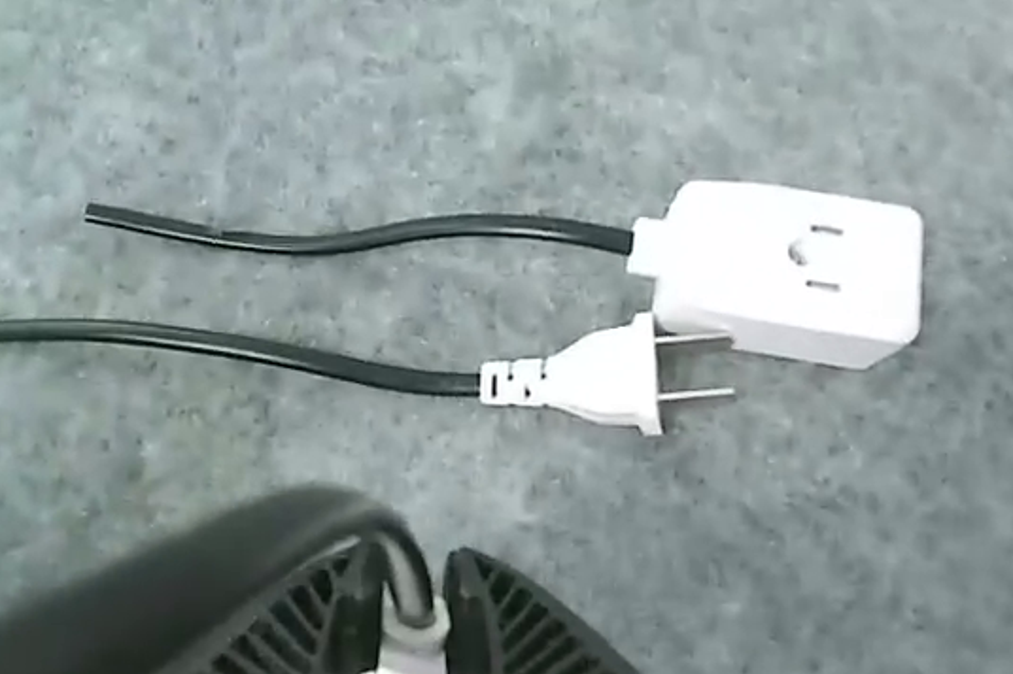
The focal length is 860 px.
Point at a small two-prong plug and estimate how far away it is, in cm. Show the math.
Pixel: (601, 378)
Opposite edges: (599, 424), (618, 327)
Size in the image = sqrt((618 - 599)^2 + (424 - 327)^2) = 99 px
Physical size ≈ 2.1 cm
Depth = focal length * physical size / size in the image = 860 * 2.1 / 99 = 18.2 cm
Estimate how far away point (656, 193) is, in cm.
20.0
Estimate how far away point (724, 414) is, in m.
0.19
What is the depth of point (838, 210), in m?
0.17
